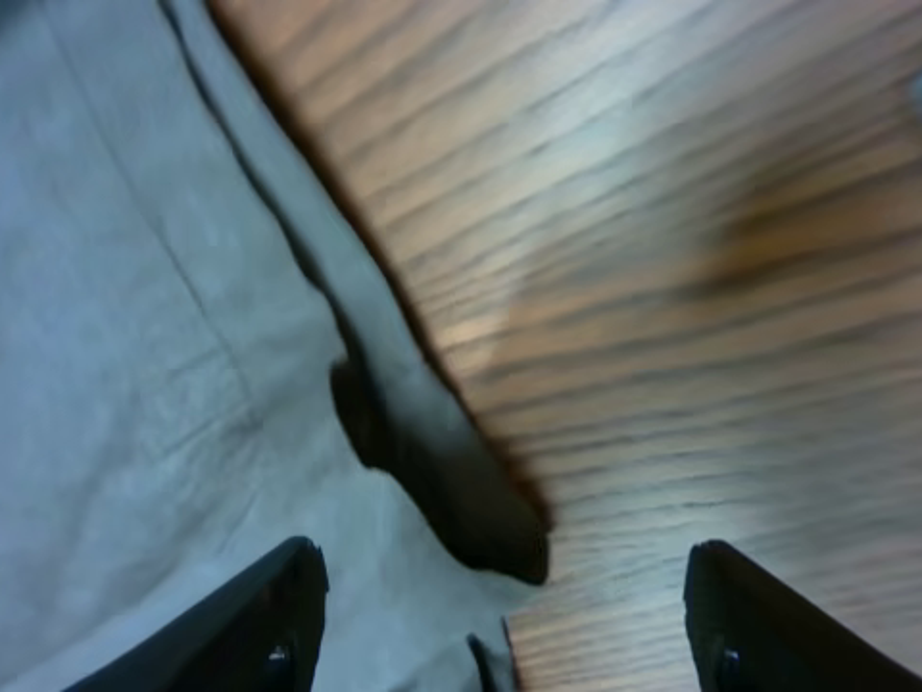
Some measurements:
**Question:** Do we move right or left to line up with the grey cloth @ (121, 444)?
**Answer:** left

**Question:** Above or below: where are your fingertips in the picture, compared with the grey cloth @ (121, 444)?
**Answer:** below

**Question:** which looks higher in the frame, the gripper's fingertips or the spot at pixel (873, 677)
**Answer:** the gripper's fingertips

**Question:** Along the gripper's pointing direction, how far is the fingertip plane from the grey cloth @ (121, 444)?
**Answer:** about 89 mm

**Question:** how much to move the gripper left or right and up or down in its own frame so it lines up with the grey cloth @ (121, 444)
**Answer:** left by 119 mm, then down by 37 mm

